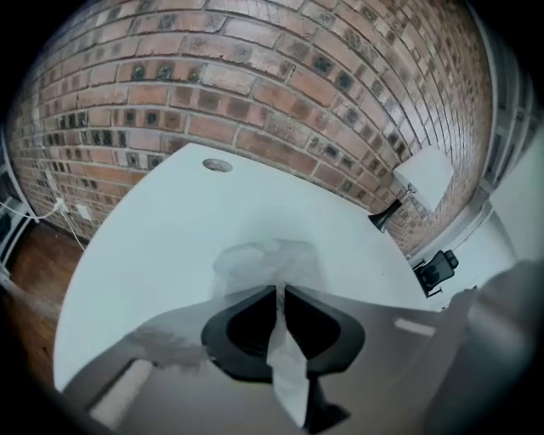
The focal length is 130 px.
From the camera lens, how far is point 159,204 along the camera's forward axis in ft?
0.38

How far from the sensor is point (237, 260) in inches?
4.93

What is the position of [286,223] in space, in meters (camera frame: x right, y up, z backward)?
(0.016, -0.003, -0.191)

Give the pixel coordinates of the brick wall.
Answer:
(280, 76)

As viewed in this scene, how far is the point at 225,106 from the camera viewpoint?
0.705 ft

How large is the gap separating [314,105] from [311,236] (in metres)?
0.31

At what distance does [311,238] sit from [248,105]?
30.7 centimetres

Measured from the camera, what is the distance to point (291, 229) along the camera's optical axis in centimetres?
18.6

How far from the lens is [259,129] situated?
0.27 m

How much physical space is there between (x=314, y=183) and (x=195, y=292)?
0.41 m

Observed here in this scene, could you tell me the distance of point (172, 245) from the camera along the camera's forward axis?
96 mm

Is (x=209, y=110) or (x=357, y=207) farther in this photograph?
(x=357, y=207)

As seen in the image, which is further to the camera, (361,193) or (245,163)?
(361,193)

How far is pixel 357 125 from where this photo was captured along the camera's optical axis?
27.4 cm

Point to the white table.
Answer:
(153, 247)

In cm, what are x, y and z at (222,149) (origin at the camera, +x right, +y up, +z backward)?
(-13.6, 18.2, -28.5)

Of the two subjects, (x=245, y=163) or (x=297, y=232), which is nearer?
(x=297, y=232)

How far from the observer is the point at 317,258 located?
0.531ft

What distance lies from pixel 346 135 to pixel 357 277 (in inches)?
14.23

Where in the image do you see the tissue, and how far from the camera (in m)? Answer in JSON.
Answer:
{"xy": [270, 258], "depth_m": 0.138}
